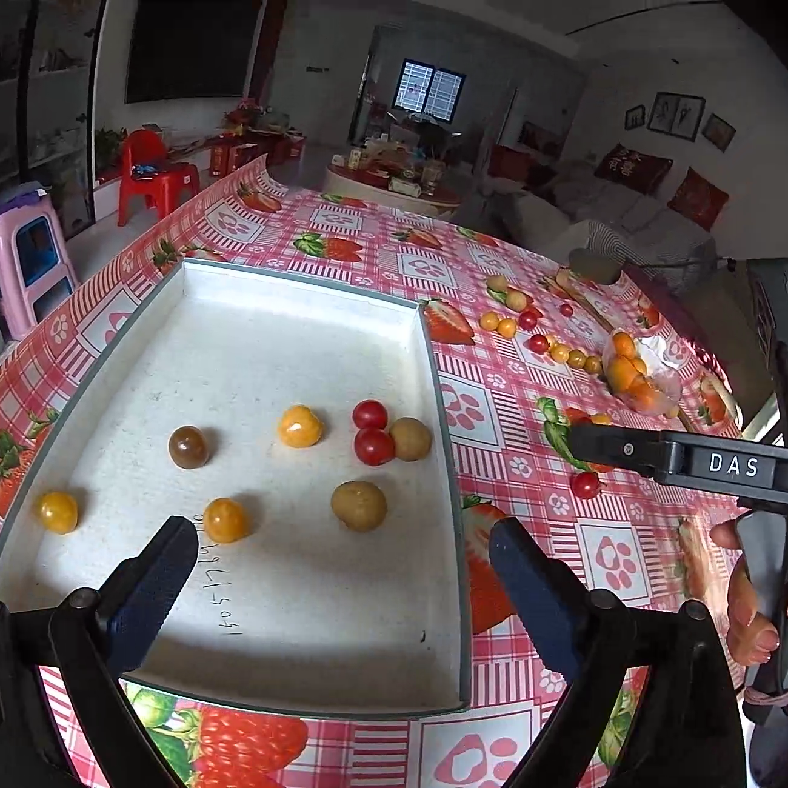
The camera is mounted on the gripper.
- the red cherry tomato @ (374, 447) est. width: 2 centimetres
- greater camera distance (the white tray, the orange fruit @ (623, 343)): the orange fruit
